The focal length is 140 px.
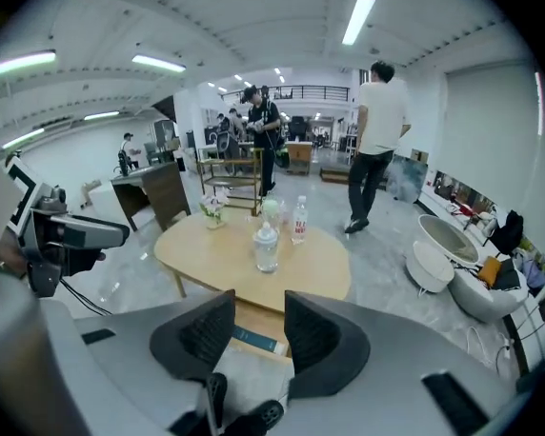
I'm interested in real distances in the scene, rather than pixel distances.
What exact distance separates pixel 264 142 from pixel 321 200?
1.196m

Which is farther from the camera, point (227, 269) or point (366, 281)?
point (366, 281)

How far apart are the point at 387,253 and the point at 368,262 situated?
0.291 m

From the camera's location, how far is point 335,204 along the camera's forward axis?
205.8cm

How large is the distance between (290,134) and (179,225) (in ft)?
12.213

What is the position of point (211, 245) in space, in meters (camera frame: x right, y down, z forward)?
(-0.295, 0.133, 0.658)

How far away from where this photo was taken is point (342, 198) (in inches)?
88.44

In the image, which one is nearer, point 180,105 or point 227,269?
point 227,269

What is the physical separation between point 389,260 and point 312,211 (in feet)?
3.433

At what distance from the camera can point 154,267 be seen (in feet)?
3.328

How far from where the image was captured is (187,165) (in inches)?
141.60

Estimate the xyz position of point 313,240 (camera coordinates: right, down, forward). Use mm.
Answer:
(205, 109, 693)

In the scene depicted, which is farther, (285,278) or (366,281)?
(366,281)

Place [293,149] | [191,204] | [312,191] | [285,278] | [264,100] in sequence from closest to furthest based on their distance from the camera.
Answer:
[285,278], [264,100], [191,204], [312,191], [293,149]

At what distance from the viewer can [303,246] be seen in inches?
25.87

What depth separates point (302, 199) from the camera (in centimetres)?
57.9

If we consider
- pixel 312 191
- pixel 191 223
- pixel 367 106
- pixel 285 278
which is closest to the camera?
pixel 285 278

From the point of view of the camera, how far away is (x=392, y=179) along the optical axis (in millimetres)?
2397

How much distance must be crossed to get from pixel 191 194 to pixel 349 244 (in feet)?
8.521

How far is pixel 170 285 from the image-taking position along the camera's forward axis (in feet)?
2.921

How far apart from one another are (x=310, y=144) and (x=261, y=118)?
1618 millimetres

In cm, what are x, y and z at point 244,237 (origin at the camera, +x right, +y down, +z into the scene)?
(-14.1, 9.9, 70.9)

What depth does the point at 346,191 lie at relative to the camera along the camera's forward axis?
2.519 m
